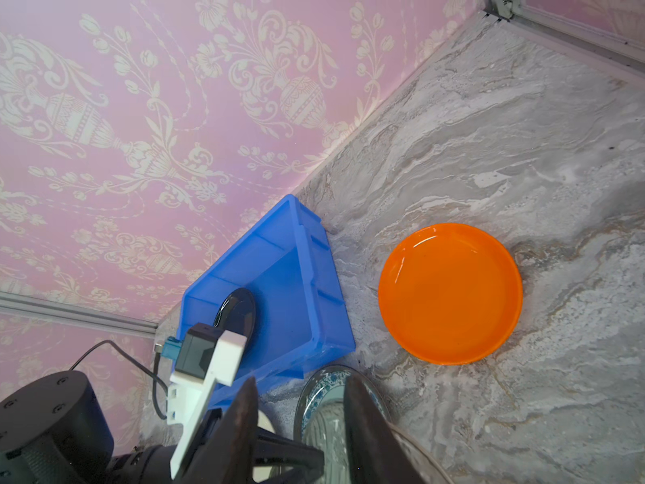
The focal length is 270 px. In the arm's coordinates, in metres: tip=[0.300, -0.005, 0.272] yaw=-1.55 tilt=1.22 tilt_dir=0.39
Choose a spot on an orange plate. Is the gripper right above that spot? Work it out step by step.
Orange plate: pixel (449, 286)
Going straight down, the gripper lands at: (494, 416)
Error right in the image ≈ -0.002 m
Error up in the image ≈ 0.120 m
Image right, in the arm's axes = (cos(yaw), sin(yaw)) = (cos(-1.55), sin(-1.55)) = (0.021, -1.000)
Image up, in the arm's axes = (-sin(yaw), cos(yaw)) = (1.000, 0.021)
Move = error right × image right + error up × image up = -0.002 × (0.021, -1.000) + 0.120 × (1.000, 0.021) = (0.120, 0.005) m
New position = tip + move = (0.300, -0.005) + (0.120, 0.005) = (0.420, 0.000) m
Length of the move = √(0.120² + 0.005²) = 0.120 m
Lined up (within 0.02 m)? 0.120 ≥ 0.02, so no
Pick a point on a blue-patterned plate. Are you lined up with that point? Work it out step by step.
Blue-patterned plate: pixel (325, 385)
Going straight down, the gripper lands at: (494, 416)
Error right in the image ≈ -0.193 m
Error up in the image ≈ 0.041 m
Image right, in the arm's axes = (cos(yaw), sin(yaw)) = (cos(-1.55), sin(-1.55)) = (0.021, -1.000)
Image up, in the arm's axes = (-sin(yaw), cos(yaw)) = (1.000, 0.021)
Move = error right × image right + error up × image up = -0.193 × (0.021, -1.000) + 0.041 × (1.000, 0.021) = (0.037, 0.194) m
New position = tip + move = (0.300, -0.005) + (0.037, 0.194) = (0.337, 0.189) m
Length of the move = √(0.037² + 0.194²) = 0.197 m
Lined up (within 0.02 m)? 0.197 ≥ 0.02, so no
